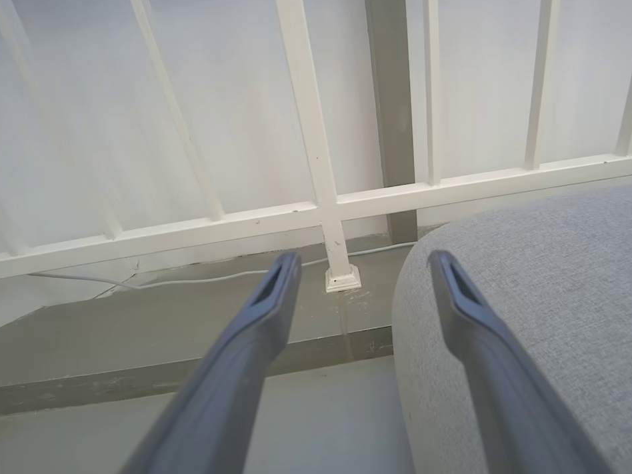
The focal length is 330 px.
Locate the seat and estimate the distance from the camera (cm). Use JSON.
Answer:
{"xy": [594, 297], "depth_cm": 17.7}

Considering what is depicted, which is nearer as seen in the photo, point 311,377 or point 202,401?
point 202,401

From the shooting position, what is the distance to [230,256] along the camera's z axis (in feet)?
3.00

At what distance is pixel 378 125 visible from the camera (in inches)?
29.60

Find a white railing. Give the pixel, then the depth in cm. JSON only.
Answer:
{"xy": [313, 129], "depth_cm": 53.9}

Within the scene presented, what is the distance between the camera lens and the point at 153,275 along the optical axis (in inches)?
35.51

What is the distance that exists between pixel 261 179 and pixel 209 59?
0.936ft

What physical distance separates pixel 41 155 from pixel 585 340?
1059 millimetres

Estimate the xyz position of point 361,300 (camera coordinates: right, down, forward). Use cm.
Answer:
(9.0, 12.4, 63.0)

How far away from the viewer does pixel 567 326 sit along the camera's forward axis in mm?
171

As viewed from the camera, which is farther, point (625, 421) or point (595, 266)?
point (595, 266)

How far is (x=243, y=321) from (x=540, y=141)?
2.127 feet

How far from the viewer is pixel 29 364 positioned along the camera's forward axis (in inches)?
26.38

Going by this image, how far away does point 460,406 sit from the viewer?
188 mm

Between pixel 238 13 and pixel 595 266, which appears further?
pixel 238 13

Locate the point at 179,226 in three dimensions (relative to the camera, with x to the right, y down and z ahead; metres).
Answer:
(-0.254, -0.020, 0.638)

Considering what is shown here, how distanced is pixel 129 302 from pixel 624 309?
2.901ft

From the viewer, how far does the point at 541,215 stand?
0.27 metres

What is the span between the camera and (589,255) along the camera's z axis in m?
0.20
